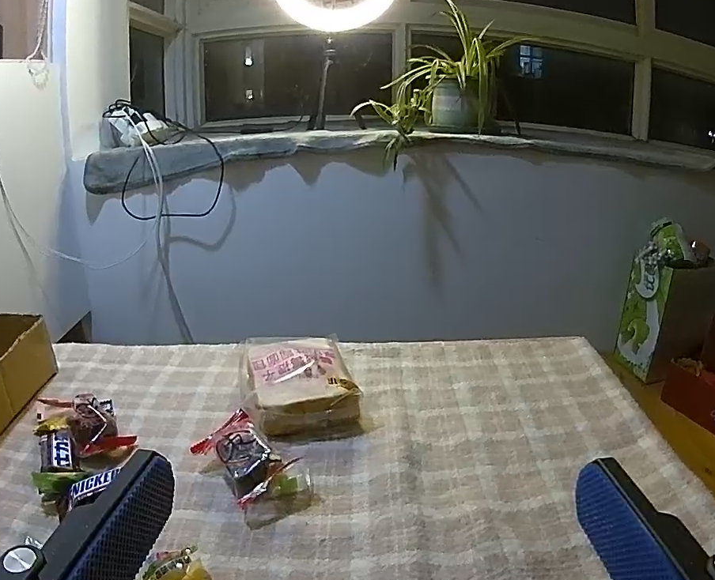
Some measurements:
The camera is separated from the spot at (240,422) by 353 mm.
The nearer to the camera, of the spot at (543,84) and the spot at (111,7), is the spot at (111,7).
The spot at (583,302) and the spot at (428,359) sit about 588 mm from each other.
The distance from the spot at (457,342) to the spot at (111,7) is 1044 mm.
